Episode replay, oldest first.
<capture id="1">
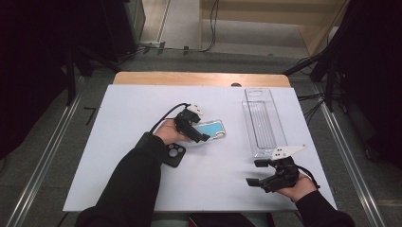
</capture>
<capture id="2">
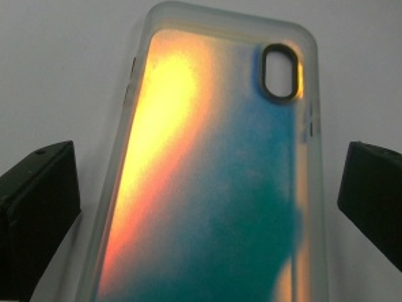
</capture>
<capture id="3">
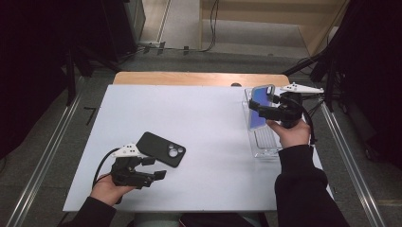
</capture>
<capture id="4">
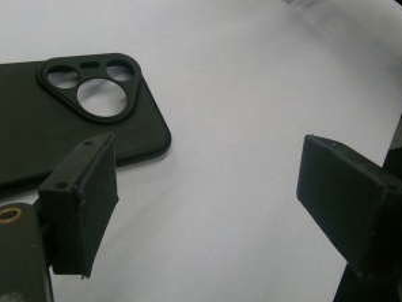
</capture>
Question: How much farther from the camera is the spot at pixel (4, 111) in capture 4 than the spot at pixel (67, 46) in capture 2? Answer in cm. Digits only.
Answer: 2.2

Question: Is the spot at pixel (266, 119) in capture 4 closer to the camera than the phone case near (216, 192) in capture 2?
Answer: Nope

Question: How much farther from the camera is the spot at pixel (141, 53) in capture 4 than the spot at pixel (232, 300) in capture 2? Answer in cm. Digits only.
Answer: 12.2

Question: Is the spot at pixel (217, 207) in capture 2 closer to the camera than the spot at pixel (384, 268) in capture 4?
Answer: Nope

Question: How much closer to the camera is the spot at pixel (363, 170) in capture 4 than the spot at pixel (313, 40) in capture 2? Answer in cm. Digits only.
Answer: 6.7

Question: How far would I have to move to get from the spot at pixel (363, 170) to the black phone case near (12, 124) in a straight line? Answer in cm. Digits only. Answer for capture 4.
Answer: 15.2

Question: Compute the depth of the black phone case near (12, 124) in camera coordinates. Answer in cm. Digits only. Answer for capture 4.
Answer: 14.2

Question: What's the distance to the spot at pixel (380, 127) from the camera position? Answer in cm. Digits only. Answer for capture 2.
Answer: 13.3

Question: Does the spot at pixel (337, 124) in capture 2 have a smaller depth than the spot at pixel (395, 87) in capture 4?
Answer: Yep

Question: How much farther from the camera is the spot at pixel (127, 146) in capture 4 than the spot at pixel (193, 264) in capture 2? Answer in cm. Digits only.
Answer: 6.5

